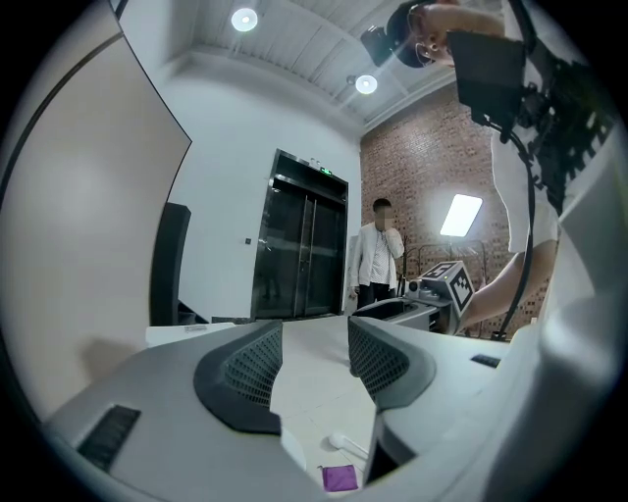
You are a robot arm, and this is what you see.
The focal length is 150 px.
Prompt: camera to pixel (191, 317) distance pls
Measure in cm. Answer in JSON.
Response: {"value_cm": 159.1}

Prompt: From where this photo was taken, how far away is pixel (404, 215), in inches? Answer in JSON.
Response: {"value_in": 108.4}

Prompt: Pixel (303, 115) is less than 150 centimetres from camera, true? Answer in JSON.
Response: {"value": false}

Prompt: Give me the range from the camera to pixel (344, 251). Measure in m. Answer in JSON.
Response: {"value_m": 3.327}

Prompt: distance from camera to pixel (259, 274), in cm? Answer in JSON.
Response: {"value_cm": 237.5}

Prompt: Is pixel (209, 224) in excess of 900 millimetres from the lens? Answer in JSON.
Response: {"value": true}

